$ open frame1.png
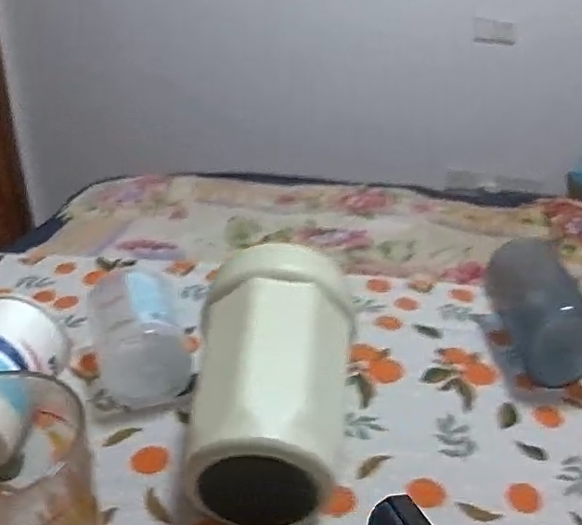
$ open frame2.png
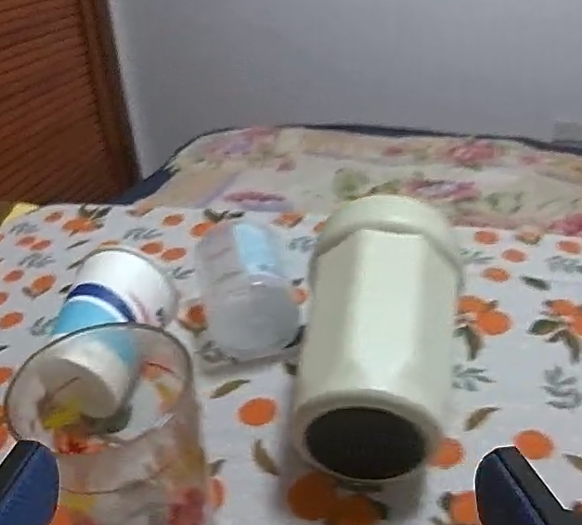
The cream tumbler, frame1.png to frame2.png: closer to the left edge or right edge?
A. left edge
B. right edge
B

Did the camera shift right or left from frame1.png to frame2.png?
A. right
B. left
B

